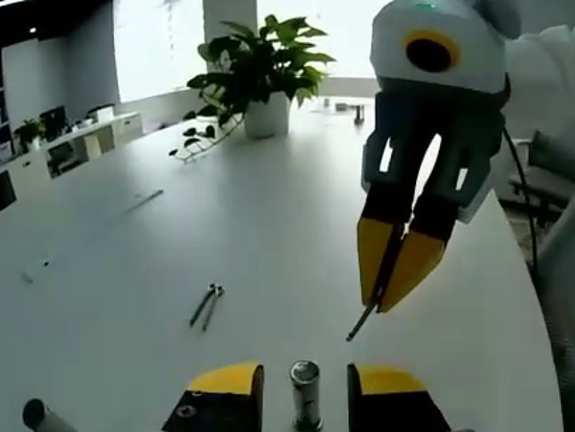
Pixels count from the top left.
How far does pixel (132, 369) lie from the point of view of this shot?
Options: 40 cm | 19 cm
=> 19 cm
Which is farther away in this picture, pixel (418, 241) or pixel (335, 197)?
Options: pixel (418, 241) | pixel (335, 197)
=> pixel (335, 197)
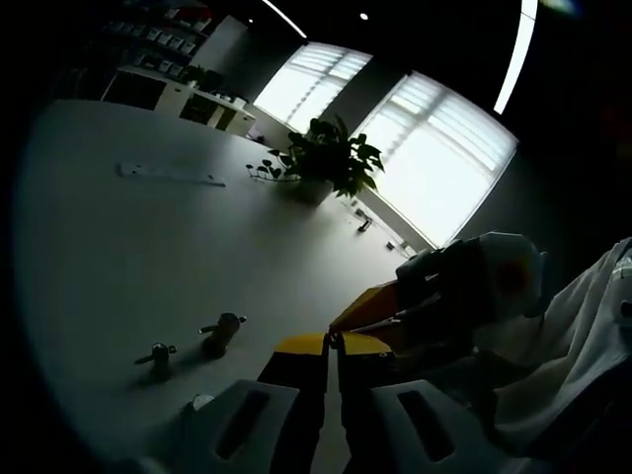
How far does pixel (339, 91) lie from the point of view of this shot?
Options: 259 cm | 125 cm
=> 259 cm
Which is farther away in this picture, pixel (188, 289) or pixel (396, 155)?
Options: pixel (188, 289) | pixel (396, 155)
=> pixel (396, 155)
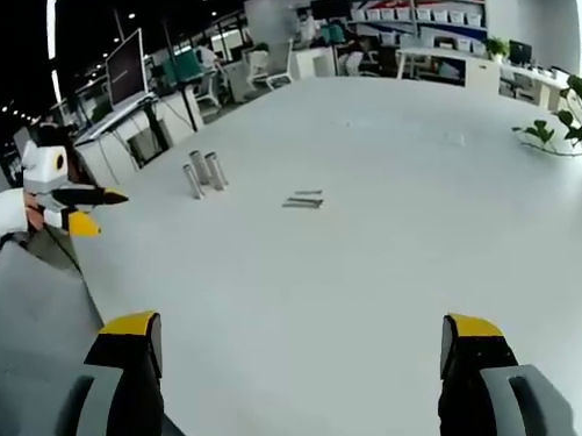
How far does pixel (320, 21) lie from the point of view of this shot?
Options: 304 cm | 427 cm
=> 304 cm
Which is farther away in this picture, pixel (345, 147) or pixel (246, 335)?
Options: pixel (246, 335) | pixel (345, 147)
=> pixel (345, 147)
